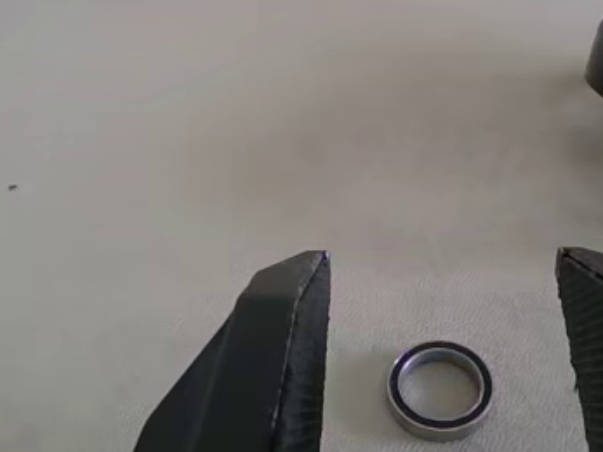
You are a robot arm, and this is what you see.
### Please tell me the depth of the spot at pixel (409, 376) as seen from the camera. Give it in mm. Tell me briefly.
132 mm or so.

### Given 46 mm, is the spot at pixel (596, 367) nearer the camera than that? Yes or no?
No

### what depth is the spot at pixel (341, 169) at
Give it in mm. Tell me briefly.
Close to 186 mm.

### From the camera, how far is the spot at pixel (584, 211) (mm)? Tell me briefly.
That's 161 mm.

### What distance is the spot at pixel (576, 199) from the camera at (mm)? Tell me briefly.
It's roughly 164 mm from the lens.

### please estimate depth for the spot at pixel (285, 440)
Give it in mm. Tell me briefly.
Close to 66 mm.

### how far is the spot at pixel (576, 199) from the spot at pixel (584, 211) in real life
Give it in mm. Tell me briefly.
The distance is about 5 mm.

